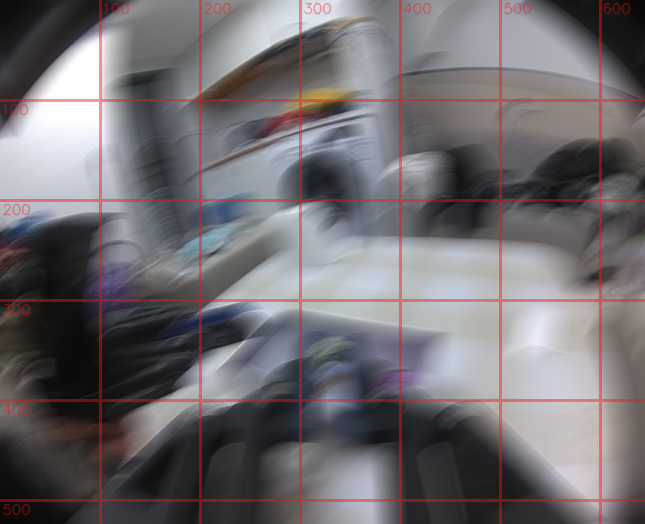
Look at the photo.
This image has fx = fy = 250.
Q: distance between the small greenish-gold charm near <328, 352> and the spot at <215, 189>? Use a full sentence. In the real scene, the small greenish-gold charm near <328, 352> and the spot at <215, 189> are separated by 2349 millimetres, point to point.
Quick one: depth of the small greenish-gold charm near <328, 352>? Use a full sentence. Along the camera's viewing axis, the small greenish-gold charm near <328, 352> is 130 millimetres out.
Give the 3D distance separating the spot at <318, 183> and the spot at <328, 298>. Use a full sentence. Measured in 3D, the distance from the spot at <318, 183> to the spot at <328, 298> is 1279 millimetres.
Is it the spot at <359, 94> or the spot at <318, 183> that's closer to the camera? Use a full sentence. Between the spot at <359, 94> and the spot at <318, 183>, the lens is nearest to the spot at <359, 94>.
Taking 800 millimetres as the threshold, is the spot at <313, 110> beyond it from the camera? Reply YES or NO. YES
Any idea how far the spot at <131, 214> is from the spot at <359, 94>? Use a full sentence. The direct distance between the spot at <131, 214> and the spot at <359, 94> works out to 1528 millimetres.
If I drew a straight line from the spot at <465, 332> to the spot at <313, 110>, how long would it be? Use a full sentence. Between the spot at <465, 332> and the spot at <313, 110>, the distance is 1582 millimetres.
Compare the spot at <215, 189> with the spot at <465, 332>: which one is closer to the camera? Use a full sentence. The nearer to the camera, of the spot at <215, 189> and the spot at <465, 332>, is the spot at <465, 332>.
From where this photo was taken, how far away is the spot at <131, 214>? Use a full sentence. The spot at <131, 214> sits 1139 millimetres from the camera.
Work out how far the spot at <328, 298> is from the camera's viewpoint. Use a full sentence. Measured from the camera, the spot at <328, 298> is 410 millimetres away.
